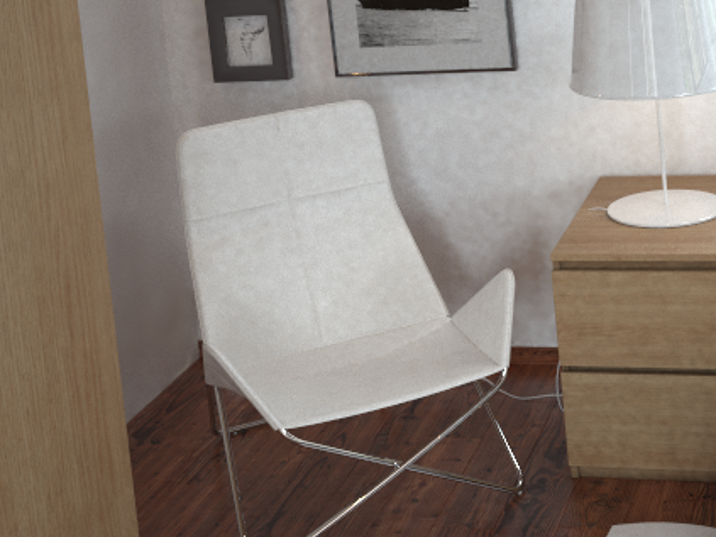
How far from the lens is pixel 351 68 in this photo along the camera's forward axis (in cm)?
397

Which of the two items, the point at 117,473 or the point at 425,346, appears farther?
the point at 425,346

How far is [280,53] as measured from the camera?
13.2 feet

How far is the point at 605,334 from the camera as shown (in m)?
3.32

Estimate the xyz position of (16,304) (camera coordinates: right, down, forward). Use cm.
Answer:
(-54, 5, 247)

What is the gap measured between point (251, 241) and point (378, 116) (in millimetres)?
609

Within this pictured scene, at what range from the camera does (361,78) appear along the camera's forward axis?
400 centimetres

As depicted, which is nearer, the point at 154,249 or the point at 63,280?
the point at 63,280

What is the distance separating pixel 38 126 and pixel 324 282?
1.26 m

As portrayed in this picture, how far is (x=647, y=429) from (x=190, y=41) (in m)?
1.66

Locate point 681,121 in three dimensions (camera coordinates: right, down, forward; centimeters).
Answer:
(82, -36, 375)

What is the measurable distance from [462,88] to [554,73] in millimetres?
253

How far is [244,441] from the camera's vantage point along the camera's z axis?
12.7 ft

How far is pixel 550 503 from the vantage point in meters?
3.38

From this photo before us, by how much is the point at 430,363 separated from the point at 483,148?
2.59 feet

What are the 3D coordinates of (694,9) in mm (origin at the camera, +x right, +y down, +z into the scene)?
(744, -556, 3204)

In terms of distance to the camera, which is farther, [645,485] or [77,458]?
[645,485]

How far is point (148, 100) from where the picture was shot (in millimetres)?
4080

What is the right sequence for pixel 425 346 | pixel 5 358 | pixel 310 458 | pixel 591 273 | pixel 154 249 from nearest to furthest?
pixel 5 358
pixel 591 273
pixel 425 346
pixel 310 458
pixel 154 249

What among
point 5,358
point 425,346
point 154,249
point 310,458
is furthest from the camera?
point 154,249

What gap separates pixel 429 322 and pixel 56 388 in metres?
1.20

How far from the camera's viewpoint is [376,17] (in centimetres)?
389

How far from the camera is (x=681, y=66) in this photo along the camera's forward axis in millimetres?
3215
